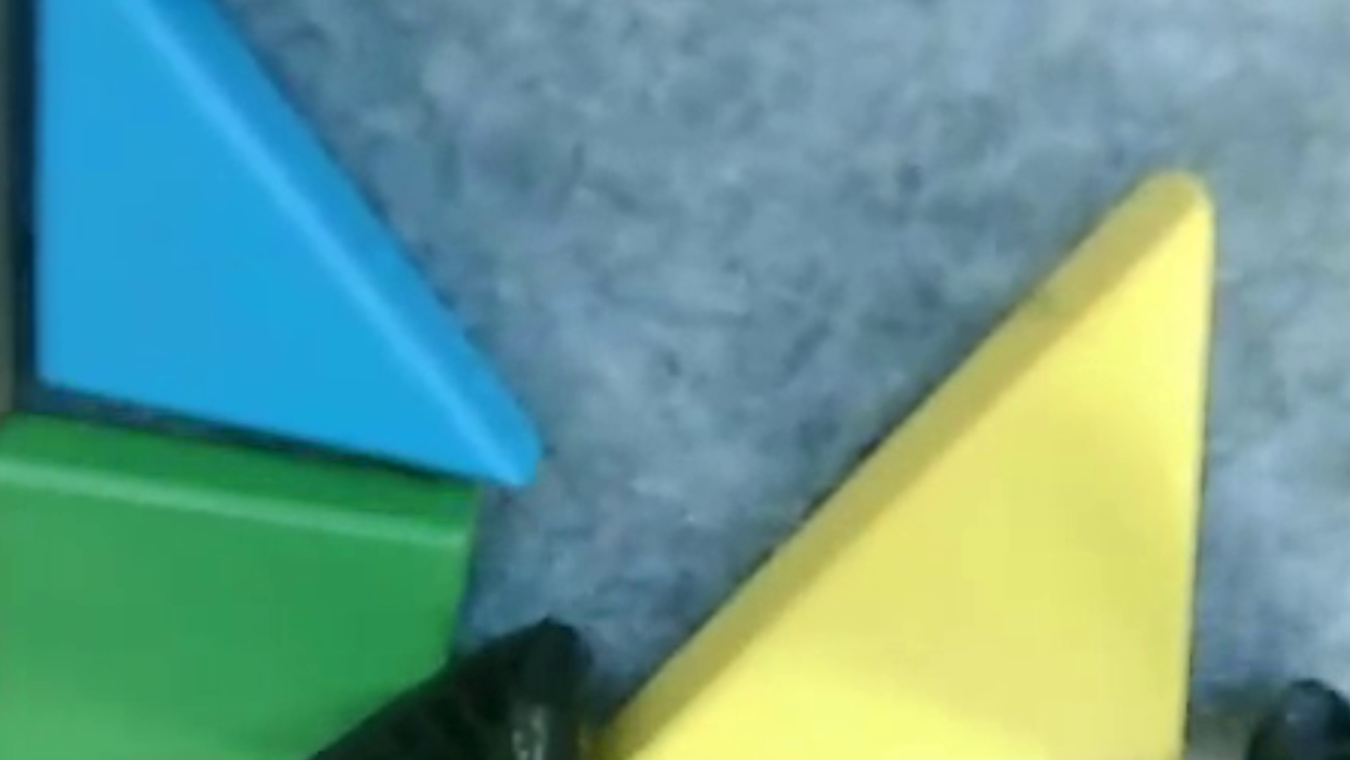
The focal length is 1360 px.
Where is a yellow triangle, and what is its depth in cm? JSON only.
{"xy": [906, 758], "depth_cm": 10.8}
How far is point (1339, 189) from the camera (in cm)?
9.3
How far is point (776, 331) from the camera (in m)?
0.099
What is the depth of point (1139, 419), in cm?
9.3
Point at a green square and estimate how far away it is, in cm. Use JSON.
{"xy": [195, 607], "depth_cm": 10.2}
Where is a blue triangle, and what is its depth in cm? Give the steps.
Location: (222, 283)
Edges: (40, 365), (325, 151)
Size in pixels = √((325 − 40)² + (365 − 151)²) = 356 px
Actual size ≈ 2.4 cm
Distance from the camera = focal length × actual size / size in pixels = 1360 × 2.4 / 356 = 9.2 cm
